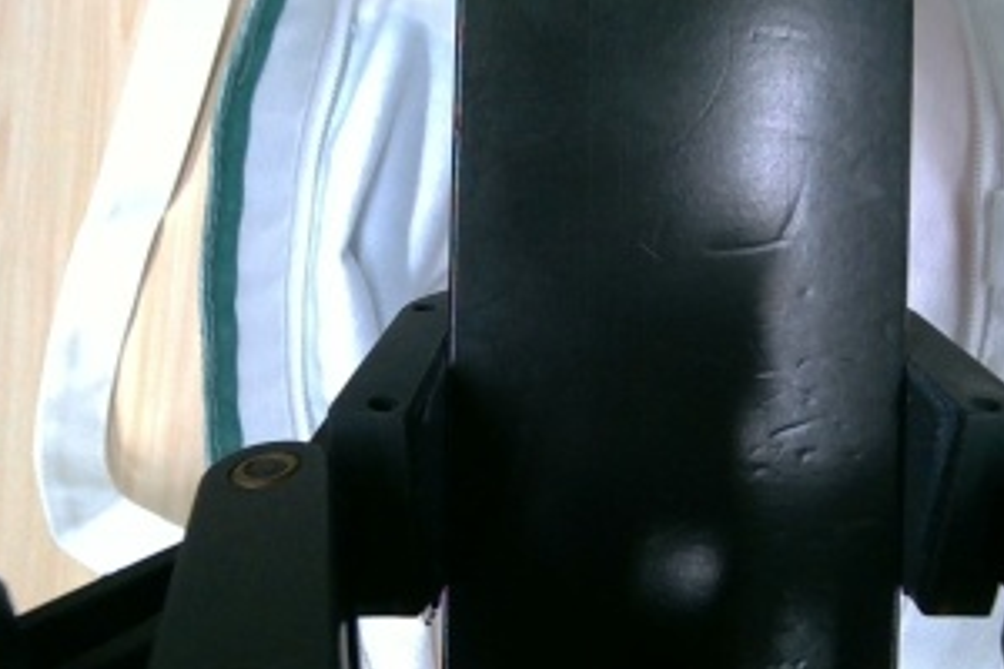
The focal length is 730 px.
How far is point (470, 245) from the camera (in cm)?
7.9
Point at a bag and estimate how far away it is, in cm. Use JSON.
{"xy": [332, 145], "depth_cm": 20.2}
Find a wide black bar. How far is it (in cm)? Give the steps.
Position in the image: (687, 71)
Opposite edges: (453, 341), (901, 347)
Apparent size = √((901 - 453)² + (347 - 341)²) = 448 px
Physical size ≈ 4.9 cm
Distance = focal length × physical size / apparent size = 730 × 4.9 / 448 = 8.0 cm
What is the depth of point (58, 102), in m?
0.29
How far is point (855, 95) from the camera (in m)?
0.08
